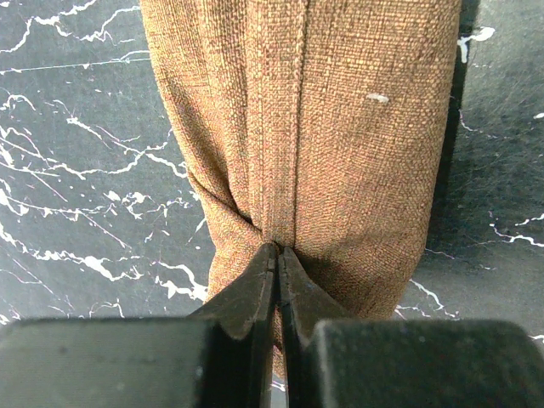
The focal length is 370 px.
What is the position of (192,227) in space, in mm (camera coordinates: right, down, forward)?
(-40, 12, 185)

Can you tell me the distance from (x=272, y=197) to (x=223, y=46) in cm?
5.1

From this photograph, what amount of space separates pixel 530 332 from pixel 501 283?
20mm

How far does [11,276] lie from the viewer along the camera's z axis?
345mm

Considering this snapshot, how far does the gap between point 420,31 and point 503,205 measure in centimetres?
5.7

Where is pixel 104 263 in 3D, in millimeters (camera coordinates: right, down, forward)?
(-111, 40, 245)

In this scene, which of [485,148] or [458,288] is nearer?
[485,148]

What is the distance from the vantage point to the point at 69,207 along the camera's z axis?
0.24m

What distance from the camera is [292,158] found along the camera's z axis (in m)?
0.12

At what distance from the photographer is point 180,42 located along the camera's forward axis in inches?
4.99

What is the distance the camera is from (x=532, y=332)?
0.384 feet

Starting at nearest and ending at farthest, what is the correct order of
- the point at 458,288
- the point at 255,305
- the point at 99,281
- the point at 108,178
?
the point at 255,305 → the point at 458,288 → the point at 108,178 → the point at 99,281

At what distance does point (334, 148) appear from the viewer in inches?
4.41

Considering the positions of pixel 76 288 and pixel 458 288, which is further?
pixel 76 288

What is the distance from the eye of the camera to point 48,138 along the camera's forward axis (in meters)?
0.22

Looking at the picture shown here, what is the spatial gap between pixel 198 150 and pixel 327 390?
12.5cm

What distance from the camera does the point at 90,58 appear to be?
17.7 cm

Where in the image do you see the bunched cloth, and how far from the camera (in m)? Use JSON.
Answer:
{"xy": [312, 128], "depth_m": 0.112}
